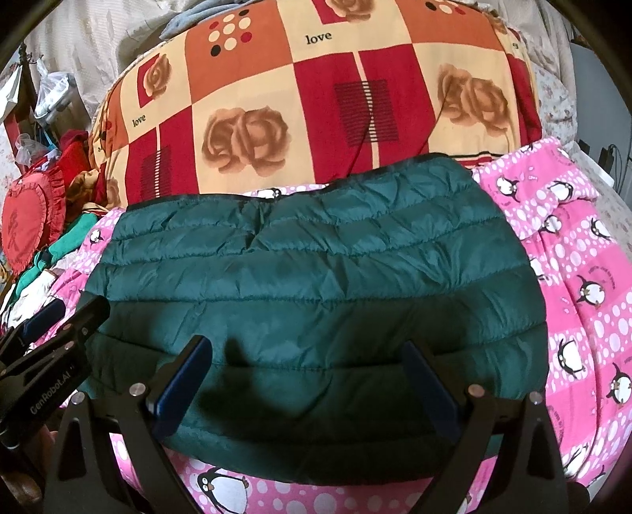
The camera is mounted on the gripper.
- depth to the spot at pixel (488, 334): 110 mm
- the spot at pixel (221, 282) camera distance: 157 mm
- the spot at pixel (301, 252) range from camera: 174 mm
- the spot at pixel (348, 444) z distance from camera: 100 mm
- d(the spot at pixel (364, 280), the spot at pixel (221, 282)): 96 mm
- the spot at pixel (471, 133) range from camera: 346 mm
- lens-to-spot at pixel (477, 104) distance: 324 mm
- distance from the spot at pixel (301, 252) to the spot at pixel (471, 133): 462 mm
